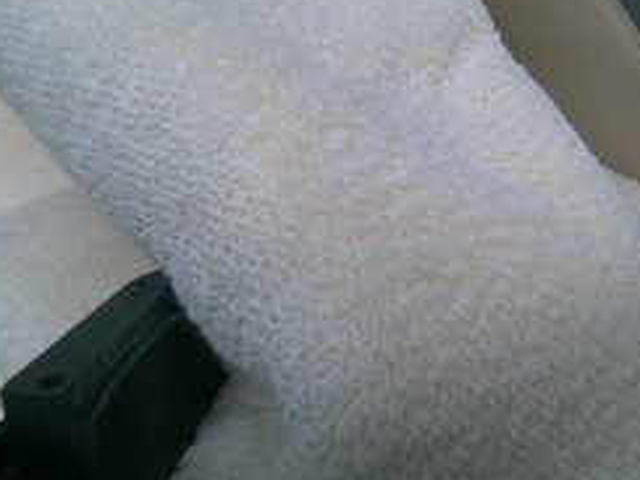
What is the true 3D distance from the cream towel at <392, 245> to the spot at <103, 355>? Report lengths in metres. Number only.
0.038
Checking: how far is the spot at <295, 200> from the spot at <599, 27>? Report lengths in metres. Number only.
0.089
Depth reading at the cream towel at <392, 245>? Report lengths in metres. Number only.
0.078
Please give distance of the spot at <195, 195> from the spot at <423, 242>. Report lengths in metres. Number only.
0.032
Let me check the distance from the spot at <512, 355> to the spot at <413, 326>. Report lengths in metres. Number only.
0.014
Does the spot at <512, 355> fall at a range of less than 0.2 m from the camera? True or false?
True
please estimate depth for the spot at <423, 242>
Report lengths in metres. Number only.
0.078
